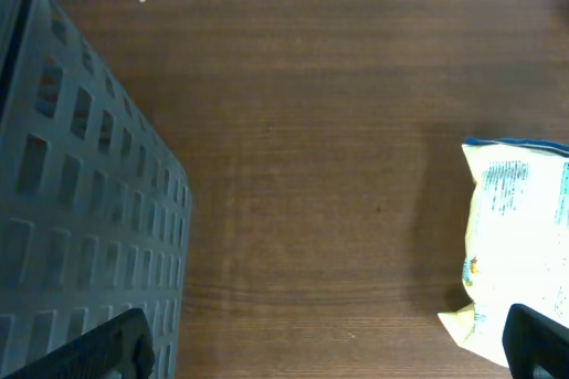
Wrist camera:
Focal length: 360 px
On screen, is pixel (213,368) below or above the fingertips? below
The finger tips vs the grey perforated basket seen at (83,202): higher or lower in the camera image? lower
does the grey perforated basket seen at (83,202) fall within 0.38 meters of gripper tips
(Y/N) Y
